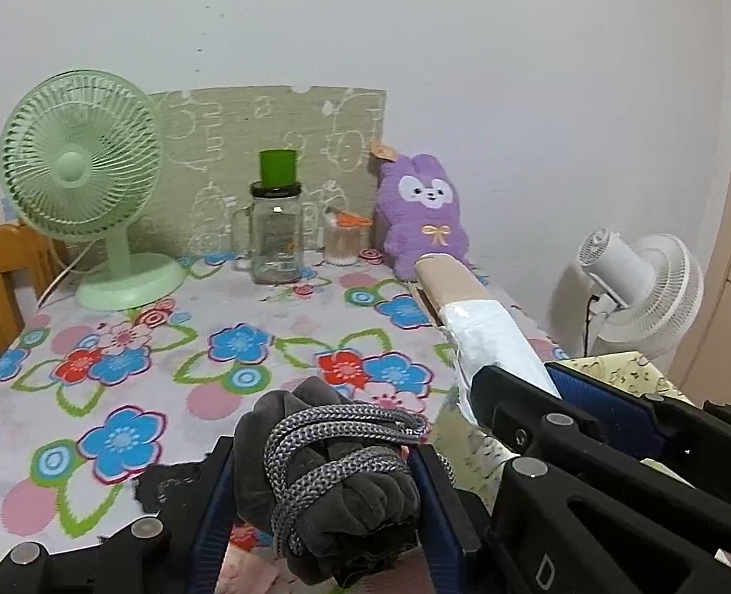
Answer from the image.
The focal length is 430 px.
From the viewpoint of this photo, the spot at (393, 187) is 657 mm away.
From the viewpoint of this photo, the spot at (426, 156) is 702 mm away.
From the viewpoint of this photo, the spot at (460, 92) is 680 mm away.
